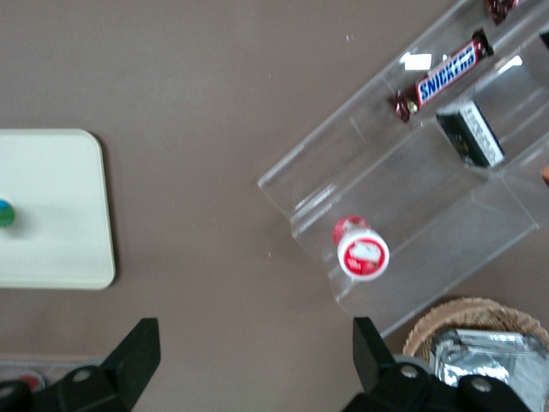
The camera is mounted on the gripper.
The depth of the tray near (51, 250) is 56.3 centimetres.
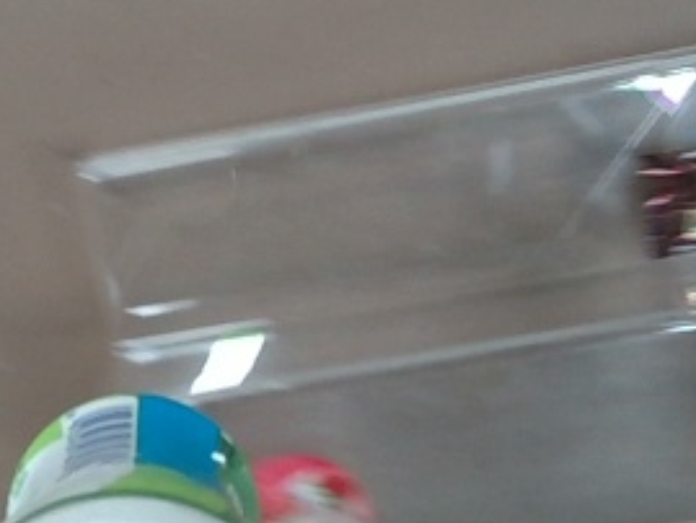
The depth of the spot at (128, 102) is 40.8 centimetres.
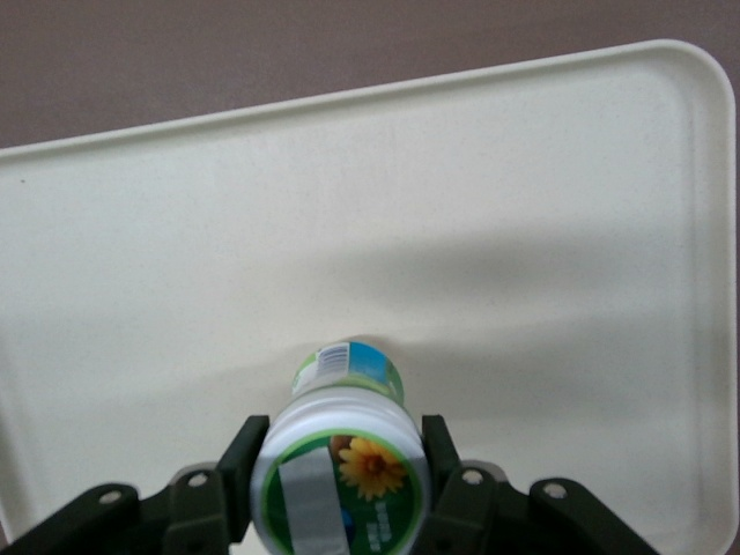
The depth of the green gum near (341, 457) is 12.5 centimetres.
